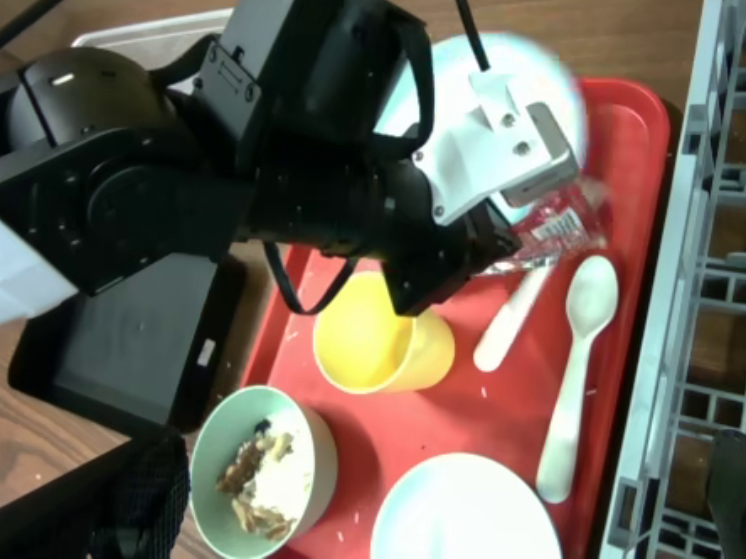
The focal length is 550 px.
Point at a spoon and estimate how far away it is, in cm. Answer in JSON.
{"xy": [595, 287], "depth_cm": 36.3}
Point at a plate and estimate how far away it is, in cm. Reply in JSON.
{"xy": [460, 509], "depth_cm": 35.7}
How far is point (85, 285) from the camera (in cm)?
19.2
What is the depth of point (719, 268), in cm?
33.0
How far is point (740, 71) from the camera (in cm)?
35.8
